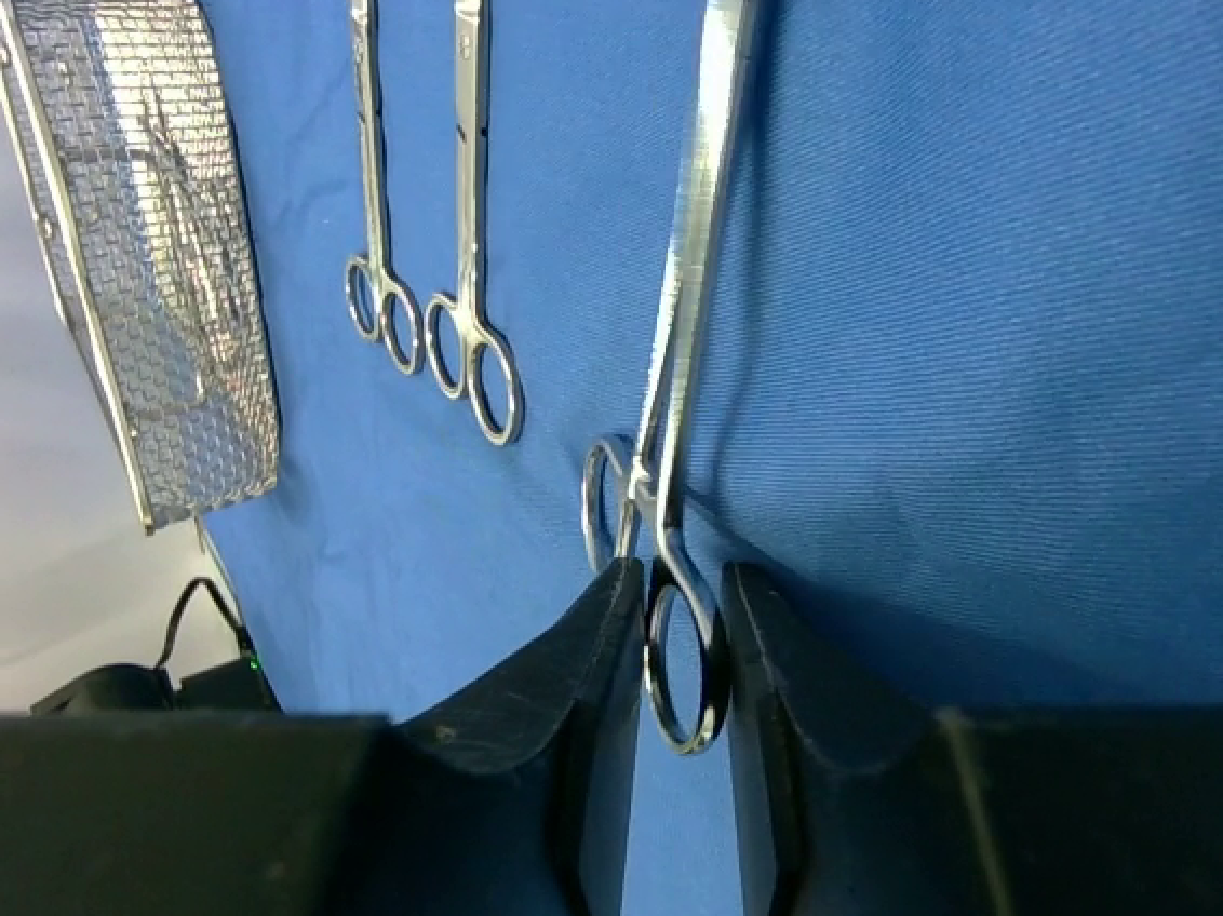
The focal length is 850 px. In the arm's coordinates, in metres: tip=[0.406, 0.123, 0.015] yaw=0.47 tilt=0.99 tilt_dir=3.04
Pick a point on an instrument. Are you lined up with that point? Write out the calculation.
Instrument: at (644, 472)
Spot straight below the gripper: (670, 564)
Error right in the picture ~ -0.008 m
Error up in the picture ~ 0.014 m
Picture right, in the arm's axes = (cos(yaw), sin(yaw)) = (cos(0.47), sin(0.47)) = (0.892, 0.453)
Picture up, in the arm's axes = (-sin(yaw), cos(yaw)) = (-0.453, 0.892)
Move = error right * picture right + error up * picture up = -0.008 * (0.892, 0.453) + 0.014 * (-0.453, 0.892) = (-0.013, 0.009) m
Target = tip + move = (0.406, 0.123) + (-0.013, 0.009) = (0.393, 0.132) m
Distance to move = sqrt((-0.013)**2 + 0.009**2) = 0.016 m
Lined up (within 0.02 m)? 0.016 < 0.02, so yes
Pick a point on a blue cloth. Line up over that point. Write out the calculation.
Blue cloth: at (1040, 411)
Spot straight below the gripper: (670, 564)
Error right in the picture ~ 0.059 m
Error up in the picture ~ 0.043 m
Picture right, in the arm's axes = (cos(yaw), sin(yaw)) = (cos(0.47), sin(0.47)) = (0.892, 0.453)
Picture up, in the arm's axes = (-sin(yaw), cos(yaw)) = (-0.453, 0.892)
Move = error right * picture right + error up * picture up = 0.059 * (0.892, 0.453) + 0.043 * (-0.453, 0.892) = (0.033, 0.065) m
Target = tip + move = (0.406, 0.123) + (0.033, 0.065) = (0.439, 0.188) m
Distance to move = sqrt(0.033**2 + 0.065**2) = 0.073 m
Lined up before the move (within 0.02 m)? 0.073 >= 0.02, so no
